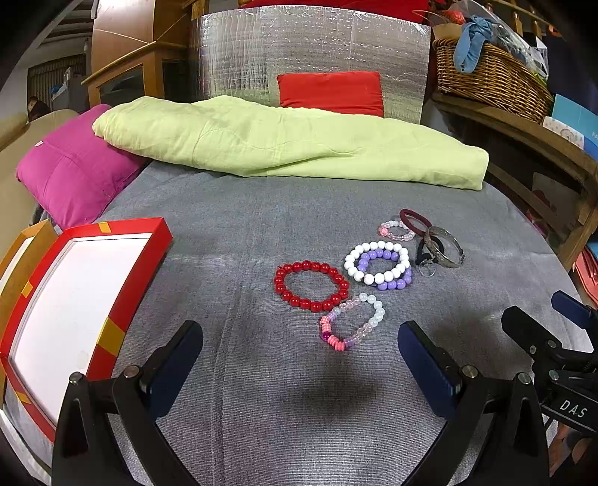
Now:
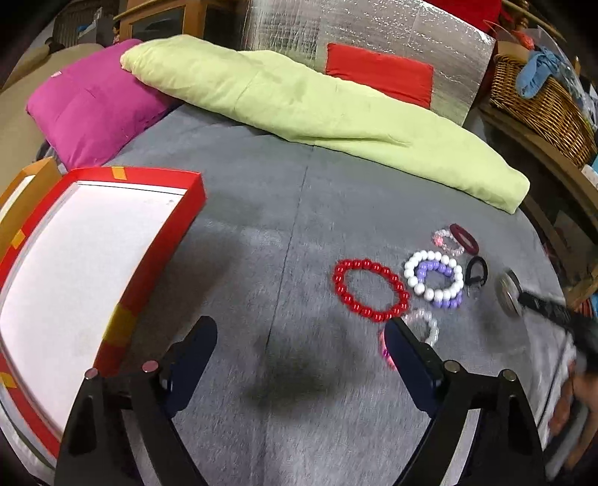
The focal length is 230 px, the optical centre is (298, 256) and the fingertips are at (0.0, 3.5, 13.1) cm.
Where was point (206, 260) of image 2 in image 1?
[174, 285]
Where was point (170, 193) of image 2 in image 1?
[142, 237]
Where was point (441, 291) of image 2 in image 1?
[381, 273]
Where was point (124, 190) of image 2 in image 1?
[110, 241]
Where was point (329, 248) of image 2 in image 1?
[274, 259]
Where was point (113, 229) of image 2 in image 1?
[103, 272]
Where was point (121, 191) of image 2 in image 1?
[108, 242]
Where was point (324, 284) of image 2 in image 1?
[269, 288]
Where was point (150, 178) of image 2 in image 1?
[128, 228]
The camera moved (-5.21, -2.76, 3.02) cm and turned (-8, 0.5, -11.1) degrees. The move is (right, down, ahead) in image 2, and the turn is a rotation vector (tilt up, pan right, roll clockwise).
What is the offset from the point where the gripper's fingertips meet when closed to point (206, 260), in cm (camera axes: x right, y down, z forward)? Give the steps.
Same point in image 1: (174, 285)
Lens distortion: too large to triangulate
Depth ≈ 17.7 cm
Right of the camera ≈ -7.5 cm
Down from the camera ≈ 0.3 cm
Offset = (right, down, depth) - fingertips = (-7.5, 0.3, 17.7) - (0.0, 3.5, 13.1) = (-7.5, -3.2, 4.6) cm
Would closing now pinch that exact spot? no
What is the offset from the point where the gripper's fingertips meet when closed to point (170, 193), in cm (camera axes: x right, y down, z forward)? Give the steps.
Same point in image 1: (142, 237)
Lens distortion: too large to triangulate
Depth ≈ 20.0 cm
Right of the camera ≈ -12.9 cm
Down from the camera ≈ -6.4 cm
Offset = (right, down, depth) - fingertips = (-12.9, -6.4, 20.0) - (0.0, 3.5, 13.1) = (-12.9, -9.9, 6.9) cm
Would closing now pinch that exact spot? no
